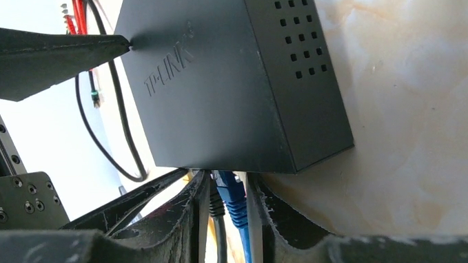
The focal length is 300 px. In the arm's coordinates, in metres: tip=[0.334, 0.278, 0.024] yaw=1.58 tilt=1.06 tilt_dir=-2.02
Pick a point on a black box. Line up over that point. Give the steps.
Black box: at (229, 69)
Spot straight below the gripper: (228, 174)
Error right in the image ≈ 0.027 m
Error up in the image ≈ 0.062 m
Image right, in the arm's axes = (cos(yaw), sin(yaw)) = (cos(1.58), sin(1.58)) = (-0.009, 1.000)
Image up, in the arm's axes = (-sin(yaw), cos(yaw)) = (-1.000, -0.009)
Move = error right × image right + error up × image up = 0.027 × (-0.009, 1.000) + 0.062 × (-1.000, -0.009) = (-0.062, 0.026) m
New position = tip + move = (0.334, 0.278) + (-0.062, 0.026) = (0.272, 0.304) m
Distance to move = √((-0.062)² + 0.026²) = 0.067 m
Already lined up (within 0.02 m)? 0.067 ≥ 0.02, so no
